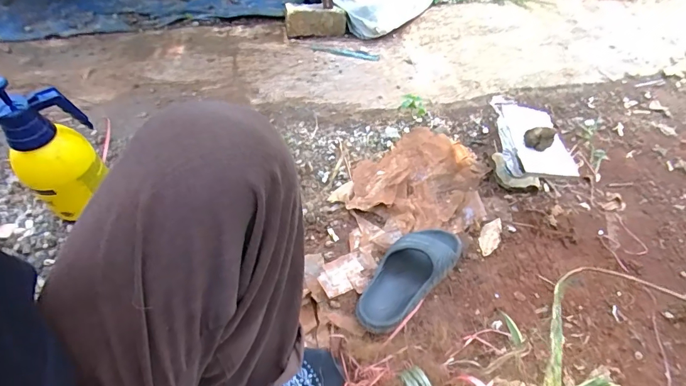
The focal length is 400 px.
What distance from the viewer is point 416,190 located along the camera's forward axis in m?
0.983

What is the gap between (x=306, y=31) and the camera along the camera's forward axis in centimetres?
141.2

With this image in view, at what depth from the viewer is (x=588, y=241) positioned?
917mm

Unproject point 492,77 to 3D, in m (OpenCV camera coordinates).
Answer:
(0.499, -0.385, 1.331)

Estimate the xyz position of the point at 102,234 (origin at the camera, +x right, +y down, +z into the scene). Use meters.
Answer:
(-0.165, 0.029, 0.272)

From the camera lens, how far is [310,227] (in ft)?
2.918

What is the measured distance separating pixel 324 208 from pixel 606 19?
62.38 inches

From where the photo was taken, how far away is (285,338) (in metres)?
0.490

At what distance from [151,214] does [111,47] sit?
129.1 centimetres

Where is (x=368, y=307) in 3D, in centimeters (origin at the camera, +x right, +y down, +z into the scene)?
(4.6, 20.9, 72.5)

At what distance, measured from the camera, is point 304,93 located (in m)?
1.194

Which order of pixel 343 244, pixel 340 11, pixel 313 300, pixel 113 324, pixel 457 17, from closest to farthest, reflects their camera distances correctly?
pixel 113 324
pixel 313 300
pixel 343 244
pixel 340 11
pixel 457 17

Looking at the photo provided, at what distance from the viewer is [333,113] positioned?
1.154m

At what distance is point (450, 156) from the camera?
102.6 cm

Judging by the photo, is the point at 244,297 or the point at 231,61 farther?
the point at 231,61

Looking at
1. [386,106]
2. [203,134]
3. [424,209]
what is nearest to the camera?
[203,134]

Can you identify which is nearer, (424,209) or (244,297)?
(244,297)

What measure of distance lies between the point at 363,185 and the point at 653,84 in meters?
1.152

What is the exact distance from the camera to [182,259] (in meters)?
0.275

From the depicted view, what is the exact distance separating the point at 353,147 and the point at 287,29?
601mm

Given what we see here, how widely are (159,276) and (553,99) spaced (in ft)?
4.372

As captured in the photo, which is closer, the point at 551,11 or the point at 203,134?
the point at 203,134

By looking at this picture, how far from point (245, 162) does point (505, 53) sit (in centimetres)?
144.6
